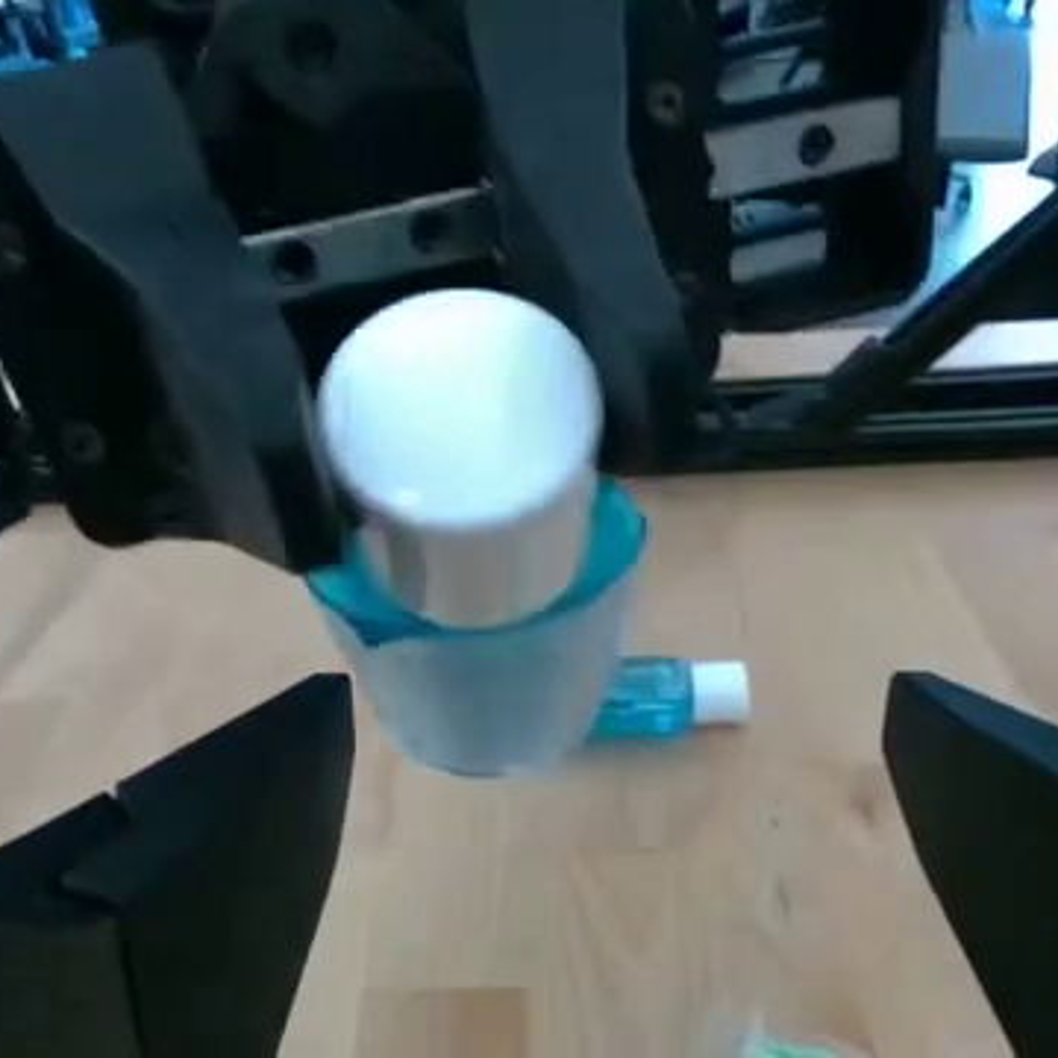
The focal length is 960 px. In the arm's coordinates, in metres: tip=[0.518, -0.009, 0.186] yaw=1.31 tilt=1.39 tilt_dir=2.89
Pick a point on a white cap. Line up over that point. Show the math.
White cap: at (459, 559)
Spot straight below the gripper: (615, 703)
Gap right in the picture: about -0.013 m
Gap up in the picture: about -0.021 m (measured in the arm's xy plane; from this camera angle, the point appears above the landing spot)
Picture right, in the arm's axes = (cos(yaw), sin(yaw)) = (cos(1.31), sin(1.31)) = (0.258, 0.966)
Picture up, in the arm's axes = (-sin(yaw), cos(yaw)) = (-0.966, 0.258)
Move = gap right * picture right + gap up * picture up = -0.013 * (0.258, 0.966) + (-0.021) * (-0.966, 0.258) = (0.017, -0.018) m
Goal = tip + move = (0.518, -0.009) + (0.017, -0.018) = (0.535, -0.027) m
Length of the move = sqrt(0.017^2 + (-0.018)^2) = 0.025 m
Already lined up (within 0.02 m)? 0.025 >= 0.02, so no
